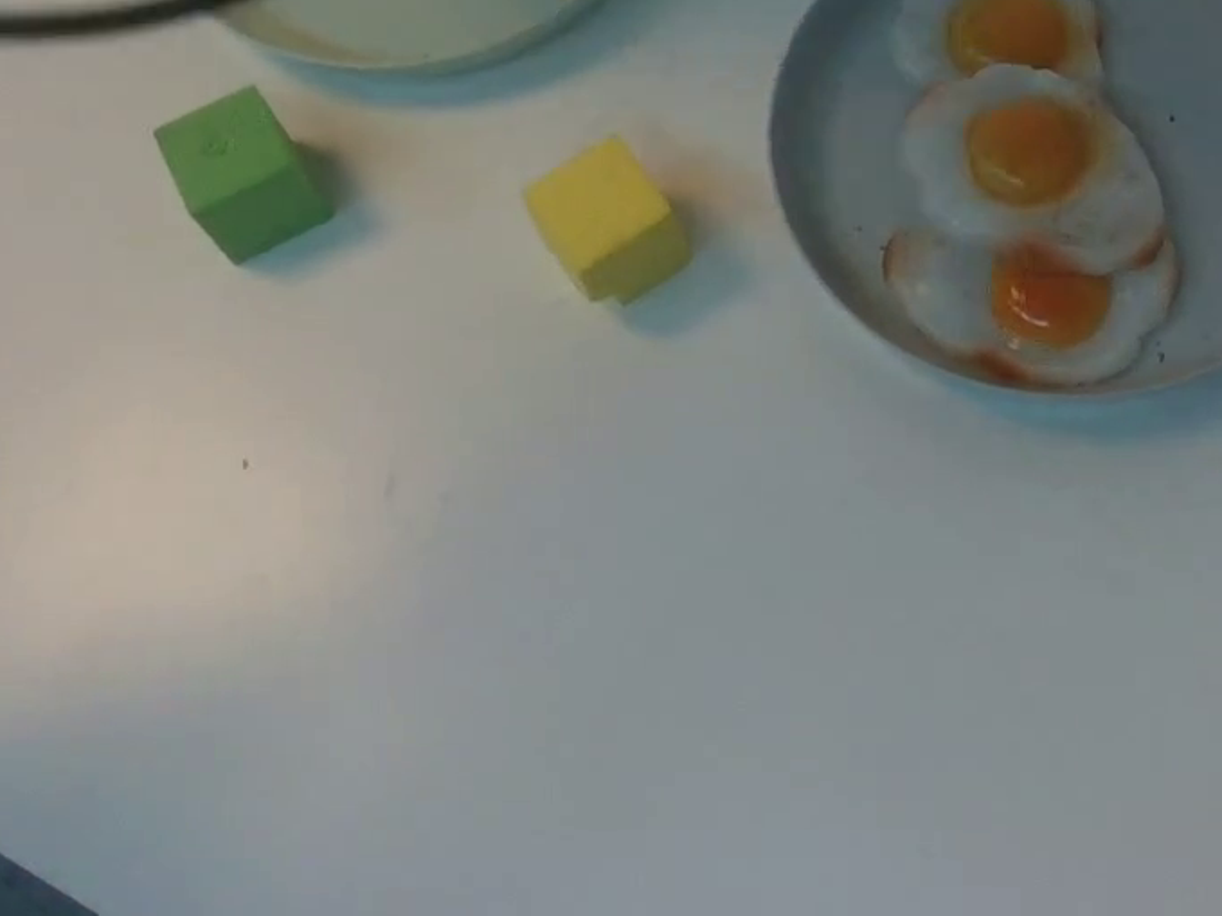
Input: Which direction of camera yaw, left or right, would take the green cube @ (254,198) farther from the middle of the image? Return JSON.
Output: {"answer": "right"}
Input: Which direction, left or right, would a camera pan that heads toward the green cube @ (254,198)? Return JSON.
Output: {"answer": "left"}
